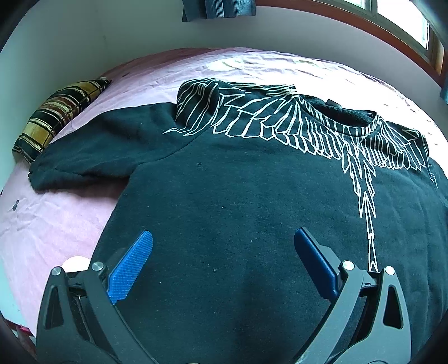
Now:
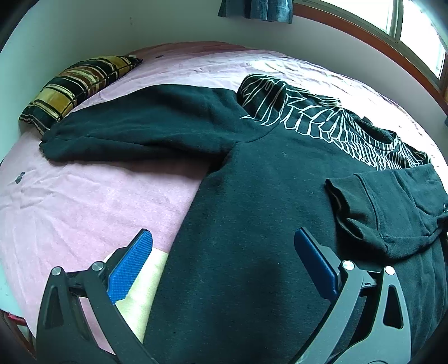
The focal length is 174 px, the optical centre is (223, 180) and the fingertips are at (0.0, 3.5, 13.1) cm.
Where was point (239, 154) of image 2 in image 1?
[140, 175]
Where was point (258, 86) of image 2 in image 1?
[191, 92]
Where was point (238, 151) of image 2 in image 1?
[139, 173]
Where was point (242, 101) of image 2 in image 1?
[176, 113]
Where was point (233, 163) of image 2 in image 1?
[131, 187]
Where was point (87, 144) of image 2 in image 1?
[54, 175]
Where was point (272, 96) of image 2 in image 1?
[205, 100]
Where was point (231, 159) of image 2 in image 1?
[130, 183]
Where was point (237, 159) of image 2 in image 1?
[136, 181]
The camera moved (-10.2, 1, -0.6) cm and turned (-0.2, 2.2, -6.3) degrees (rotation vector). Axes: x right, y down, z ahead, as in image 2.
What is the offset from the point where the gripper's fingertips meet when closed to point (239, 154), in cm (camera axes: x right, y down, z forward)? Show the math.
In image 1: (140, 175)
Lens distortion: small
With the camera's turn undone = (140, 175) rotated by (0.2, -2.2, 6.3) degrees = (133, 165)
Disparity in x = 133 - 239 = -106 px
Pixels from centre = 133 - 223 = -90 px
Depth = (focal length * move right - pixels from centre * move ahead) / disparity = (174 * (-10.2) - (-90) * (-0.6)) / (-106) = (-1774.8 - 54) / (-106) = -1828.8 / (-106) = 17.3 cm
Right of the camera = (x - centre x) * depth / focal length = (239 - 223) * 17.3 / 174 = 1.6 cm
Down from the camera = (y - centre y) * depth / focal length = (154 - 180) * 17.3 / 174 = -2.6 cm
From the fingertips = (right, down, depth) - fingertips = (1.6, -2.6, 17.3) - (0.0, 3.5, 13.1) = (1.6, -6.1, 4.2) cm
Between the fingers? no
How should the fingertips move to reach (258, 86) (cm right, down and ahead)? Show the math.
In image 1: (191, 92)
Lens distortion: too large to triangulate
Depth by eye ~ 25.1 cm
Right of the camera ~ 5.8 cm
Down from the camera ~ -15.5 cm
From the fingertips = (right, down, depth) - fingertips = (5.8, -15.5, 25.1) - (0.0, 3.5, 13.1) = (5.8, -19.0, 12.0) cm
Between the fingers? no
